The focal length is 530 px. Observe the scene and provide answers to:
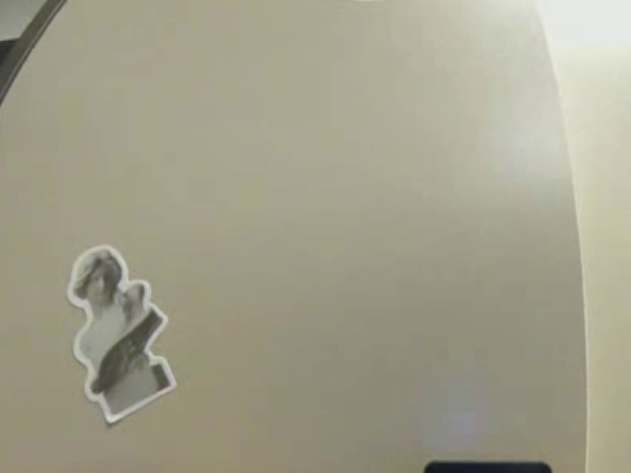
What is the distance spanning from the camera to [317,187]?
174 mm

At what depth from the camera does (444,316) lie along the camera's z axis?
150mm

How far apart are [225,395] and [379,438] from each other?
4.9cm

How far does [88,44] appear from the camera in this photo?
227 mm

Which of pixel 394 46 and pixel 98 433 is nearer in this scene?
pixel 98 433

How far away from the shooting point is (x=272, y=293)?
159 millimetres

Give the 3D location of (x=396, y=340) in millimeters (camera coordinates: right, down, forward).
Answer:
(24, 35, 149)

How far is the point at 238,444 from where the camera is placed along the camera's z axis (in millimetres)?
140

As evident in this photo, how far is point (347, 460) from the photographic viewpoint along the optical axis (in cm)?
13.5

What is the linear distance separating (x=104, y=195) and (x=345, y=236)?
0.301ft

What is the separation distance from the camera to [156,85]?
20.5cm

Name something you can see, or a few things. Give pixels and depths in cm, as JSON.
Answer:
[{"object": "shoe cabinet", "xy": [332, 334], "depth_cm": 15.2}]

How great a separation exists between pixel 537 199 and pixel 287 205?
8.4 centimetres

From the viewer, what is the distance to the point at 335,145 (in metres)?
0.180

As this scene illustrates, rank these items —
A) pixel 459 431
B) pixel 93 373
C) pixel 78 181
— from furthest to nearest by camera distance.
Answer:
pixel 78 181 > pixel 93 373 > pixel 459 431

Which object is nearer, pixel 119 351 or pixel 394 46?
pixel 119 351

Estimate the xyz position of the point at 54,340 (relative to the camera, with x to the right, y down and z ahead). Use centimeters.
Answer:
(-9.2, 3.5, 16.2)

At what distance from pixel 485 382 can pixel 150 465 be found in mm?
108
